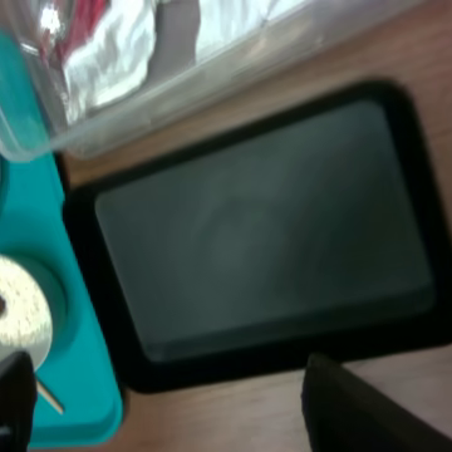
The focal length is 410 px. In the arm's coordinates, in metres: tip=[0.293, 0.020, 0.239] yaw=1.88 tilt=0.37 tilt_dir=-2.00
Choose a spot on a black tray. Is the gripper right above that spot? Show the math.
Black tray: pixel (264, 244)
Going straight down, the gripper lands at: (255, 214)
Error right in the image ≈ 0.009 m
Error up in the image ≈ -0.024 m
Image right, in the arm's axes = (cos(yaw), sin(yaw)) = (cos(1.88), sin(1.88)) = (-0.304, 0.953)
Image up, in the arm's axes = (-sin(yaw), cos(yaw)) = (-0.953, -0.304)
Move = error right × image right + error up × image up = 0.009 × (-0.304, 0.953) + (-0.024) × (-0.953, -0.304) = (0.020, 0.016) m
Target = tip + move = (0.293, 0.020) + (0.020, 0.016) = (0.313, 0.036) m
Distance to move = √(0.020² + 0.016²) = 0.026 m
Lined up (within 0.02 m)? 0.026 ≥ 0.02, so no
